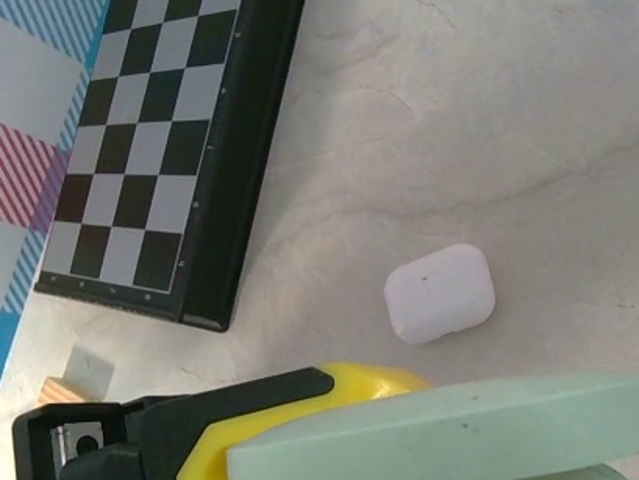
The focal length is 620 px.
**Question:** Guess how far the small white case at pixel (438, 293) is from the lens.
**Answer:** Maybe 32.0 cm.

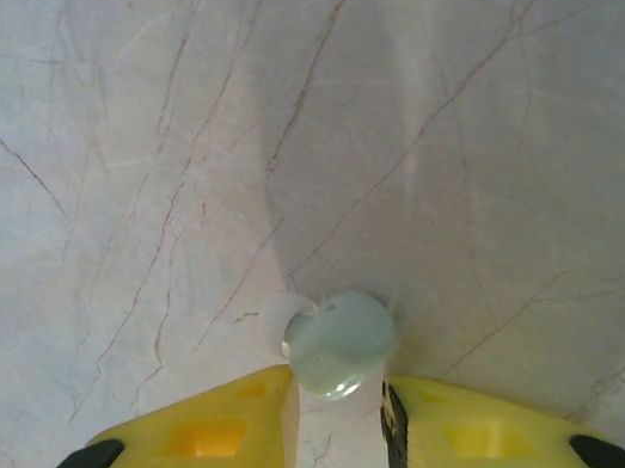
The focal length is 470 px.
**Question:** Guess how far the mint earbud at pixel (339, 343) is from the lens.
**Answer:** Maybe 8.3 cm.

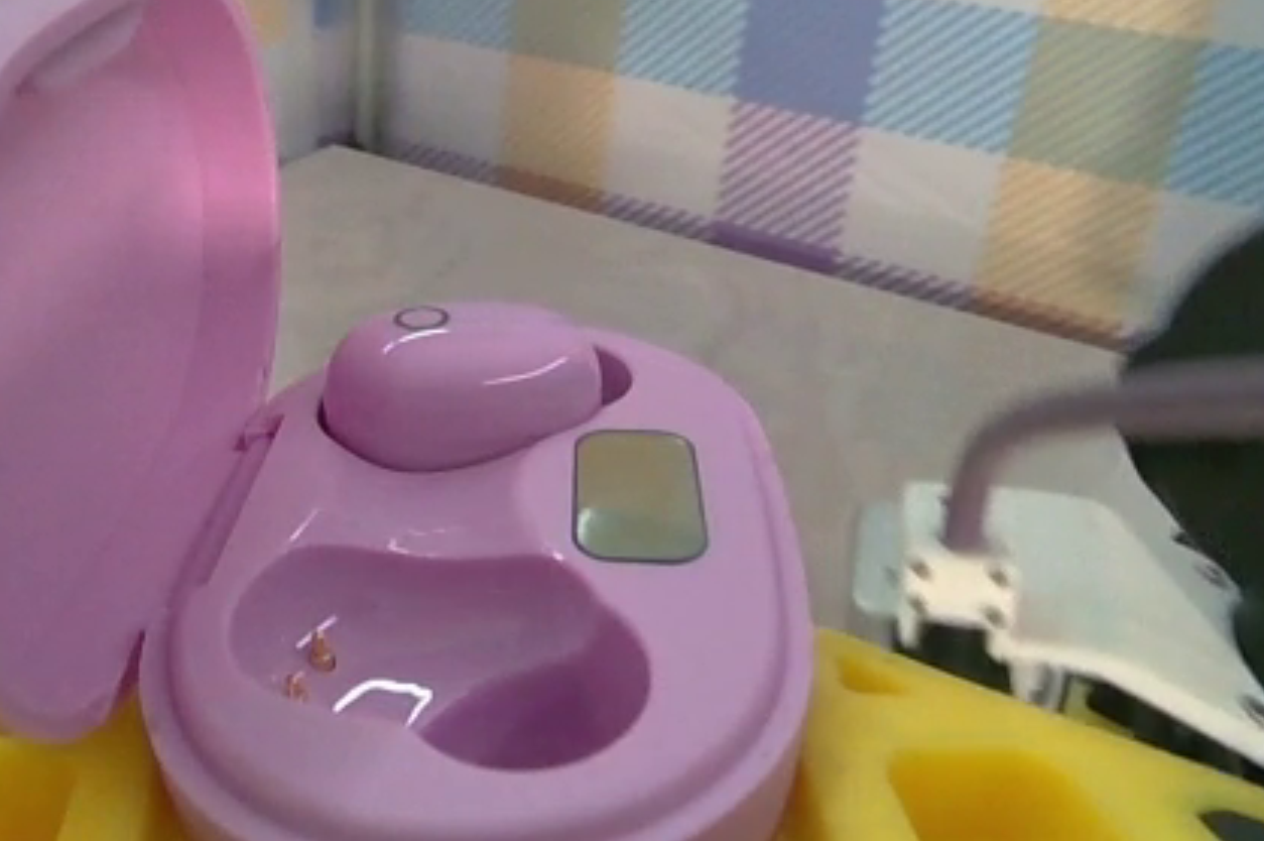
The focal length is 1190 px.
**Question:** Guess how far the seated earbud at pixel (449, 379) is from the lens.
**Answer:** Maybe 8.4 cm.

